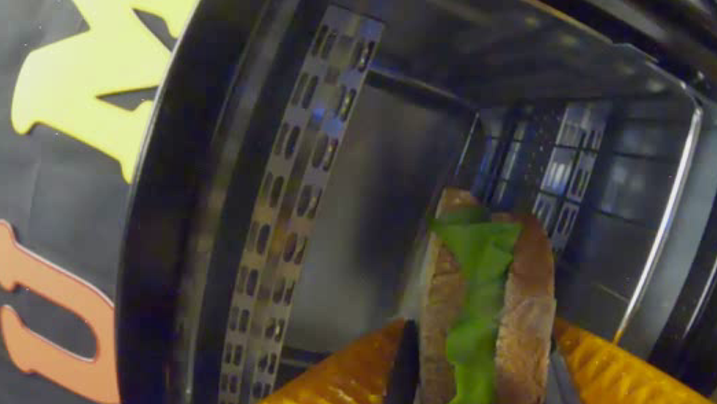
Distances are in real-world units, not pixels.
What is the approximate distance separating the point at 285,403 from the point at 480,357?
5.2 cm

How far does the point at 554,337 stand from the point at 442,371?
3.8 centimetres

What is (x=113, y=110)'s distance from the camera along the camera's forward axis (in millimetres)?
525

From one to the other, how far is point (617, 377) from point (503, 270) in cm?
4.8

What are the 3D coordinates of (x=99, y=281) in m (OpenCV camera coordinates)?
(-0.396, 0.144, 0.572)

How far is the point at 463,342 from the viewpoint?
11.1 cm

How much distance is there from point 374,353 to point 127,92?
21.71 inches

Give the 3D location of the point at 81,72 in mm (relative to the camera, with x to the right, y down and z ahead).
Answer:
(-408, -185, 512)

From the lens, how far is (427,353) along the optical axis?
11.4cm

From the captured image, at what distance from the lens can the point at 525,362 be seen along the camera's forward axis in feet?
0.347

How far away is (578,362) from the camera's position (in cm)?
10.5

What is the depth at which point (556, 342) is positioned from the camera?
0.384ft

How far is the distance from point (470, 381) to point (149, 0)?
61.1cm

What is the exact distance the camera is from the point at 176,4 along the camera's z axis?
1.619 ft

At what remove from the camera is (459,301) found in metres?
0.117

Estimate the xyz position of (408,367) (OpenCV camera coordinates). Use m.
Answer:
(0.012, 0.053, 0.116)

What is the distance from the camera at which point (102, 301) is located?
0.579 m
